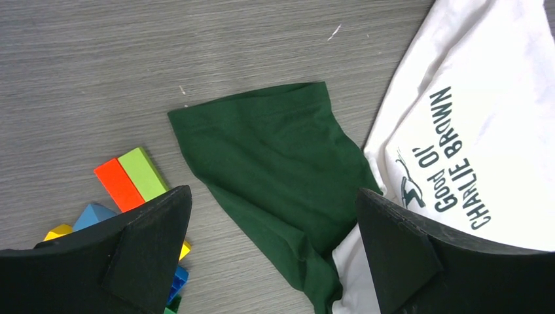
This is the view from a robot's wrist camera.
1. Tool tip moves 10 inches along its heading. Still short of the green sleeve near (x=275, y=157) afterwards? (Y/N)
N
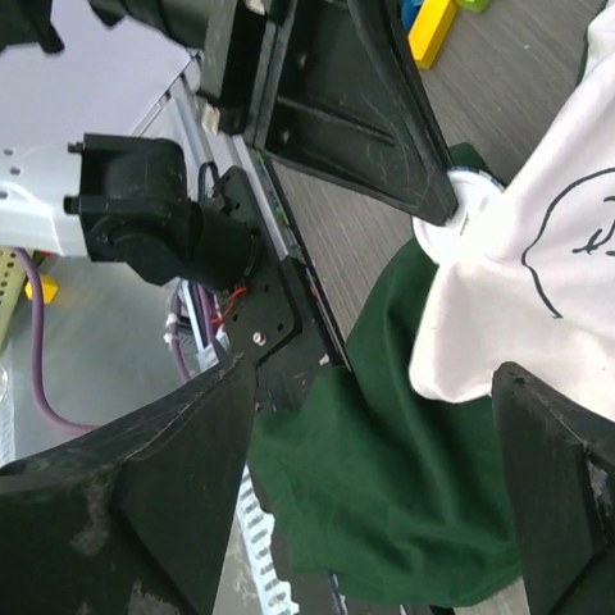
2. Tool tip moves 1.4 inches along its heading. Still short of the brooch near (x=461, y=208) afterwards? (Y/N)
Y
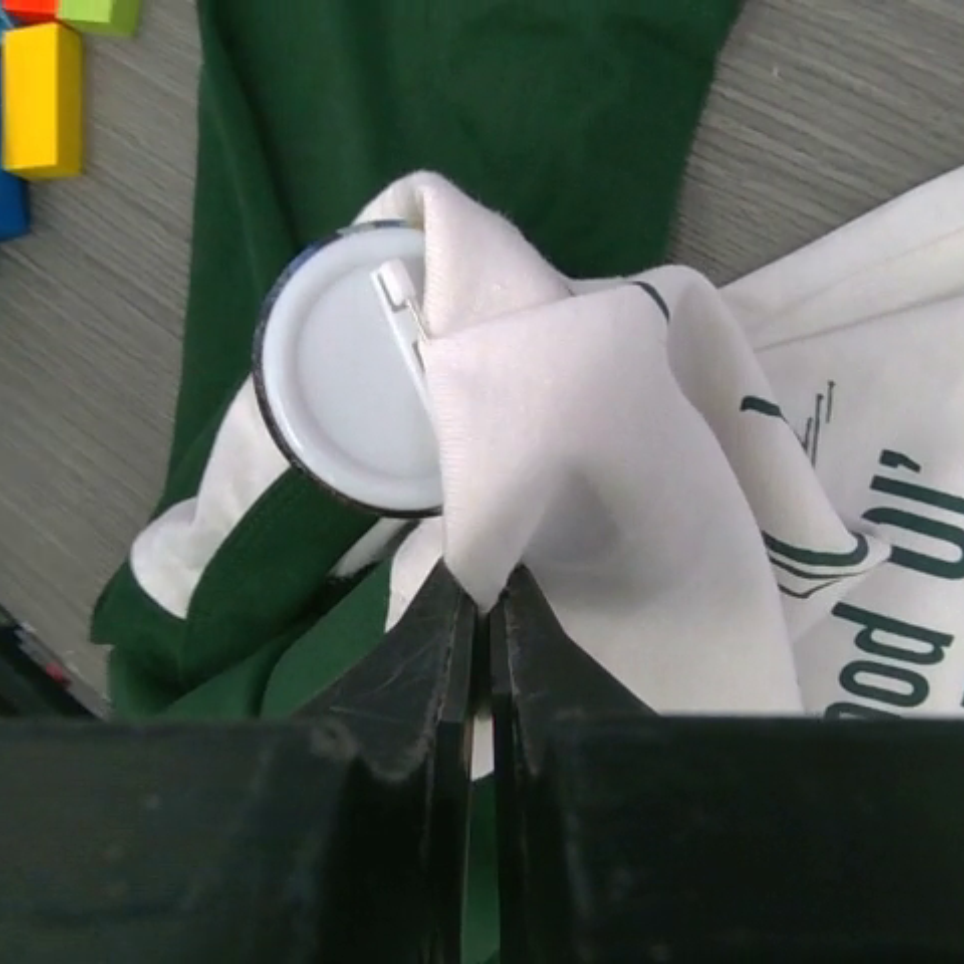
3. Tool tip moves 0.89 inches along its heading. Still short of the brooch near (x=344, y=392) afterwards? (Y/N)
N
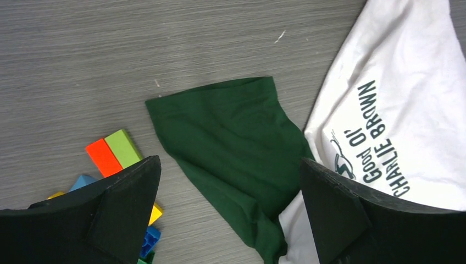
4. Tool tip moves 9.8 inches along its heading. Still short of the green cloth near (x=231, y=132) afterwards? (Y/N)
N
